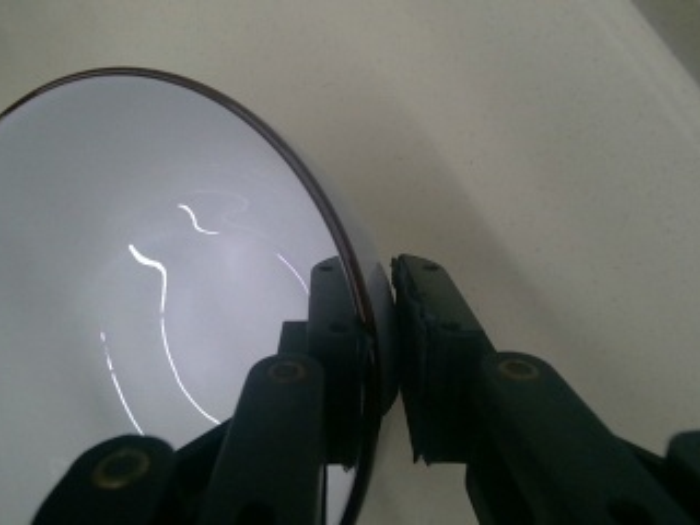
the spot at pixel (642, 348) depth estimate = 5 inches
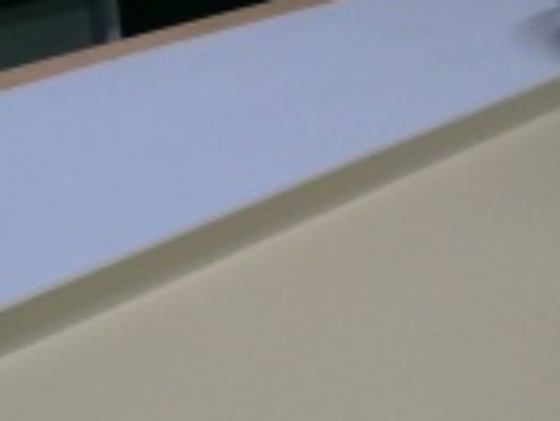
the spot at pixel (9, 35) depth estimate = 59 inches
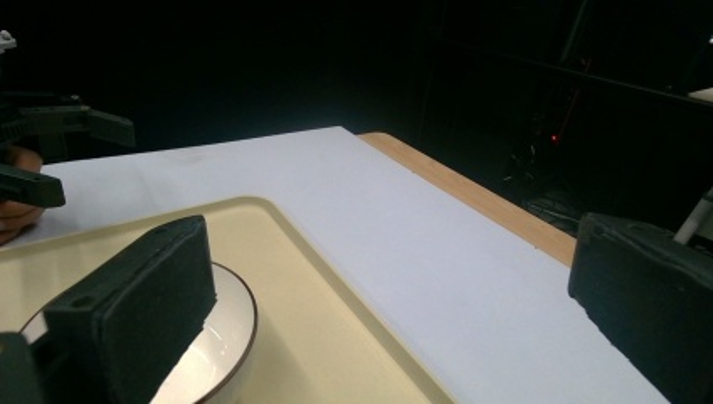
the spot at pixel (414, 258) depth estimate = 15 inches
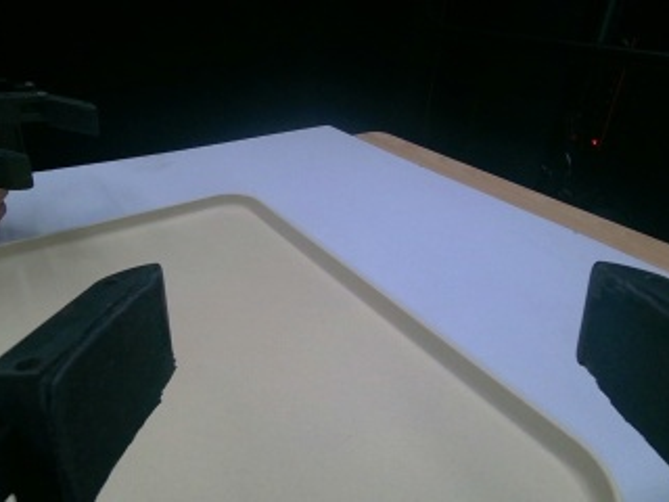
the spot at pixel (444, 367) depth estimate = 10 inches
